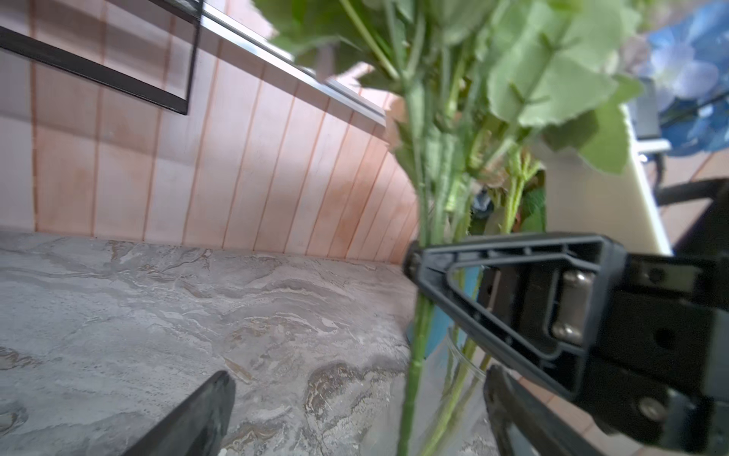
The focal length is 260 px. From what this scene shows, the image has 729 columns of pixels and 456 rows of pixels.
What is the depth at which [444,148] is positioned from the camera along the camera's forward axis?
0.110 metres

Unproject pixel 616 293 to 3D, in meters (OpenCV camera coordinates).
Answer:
(0.114, 0.024, 0.112)

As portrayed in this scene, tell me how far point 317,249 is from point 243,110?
1.224 feet

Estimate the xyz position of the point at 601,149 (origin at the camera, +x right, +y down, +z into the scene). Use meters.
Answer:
(0.113, -0.037, 0.117)

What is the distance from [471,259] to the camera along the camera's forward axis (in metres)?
0.110

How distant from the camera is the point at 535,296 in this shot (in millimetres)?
118

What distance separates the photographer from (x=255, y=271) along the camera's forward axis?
0.535 m

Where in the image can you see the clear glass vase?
(463, 379)

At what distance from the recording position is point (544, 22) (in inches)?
3.77

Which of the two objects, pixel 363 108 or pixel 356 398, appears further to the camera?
pixel 363 108

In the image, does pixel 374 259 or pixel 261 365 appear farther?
pixel 374 259

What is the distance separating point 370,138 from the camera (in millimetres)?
663

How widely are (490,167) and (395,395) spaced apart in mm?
412

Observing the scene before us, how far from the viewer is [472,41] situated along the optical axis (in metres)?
0.096

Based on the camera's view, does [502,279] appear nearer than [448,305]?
No

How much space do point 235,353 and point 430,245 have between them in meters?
0.364

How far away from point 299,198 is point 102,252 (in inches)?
14.48

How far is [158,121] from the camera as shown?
1.438 feet
